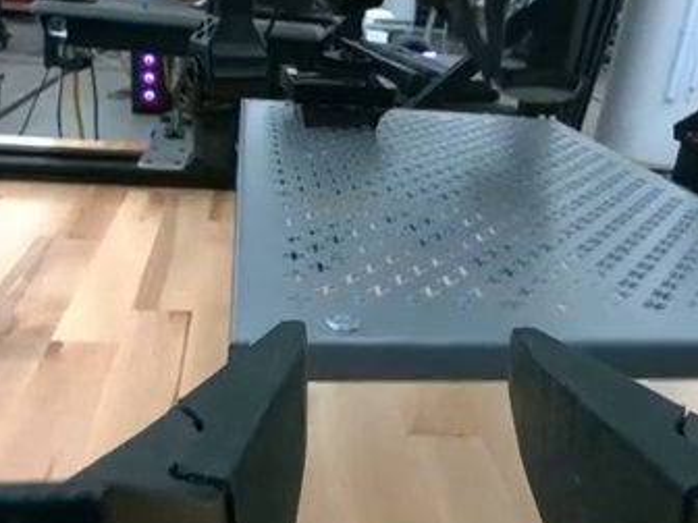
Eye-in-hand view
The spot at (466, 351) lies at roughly 19.0cm from the camera.
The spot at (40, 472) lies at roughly 37.9cm from the camera.
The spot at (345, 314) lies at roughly 19.8cm from the camera.
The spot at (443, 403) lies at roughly 45.1cm from the camera.
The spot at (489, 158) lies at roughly 38.3cm from the camera.
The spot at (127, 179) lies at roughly 78.3cm from the camera.
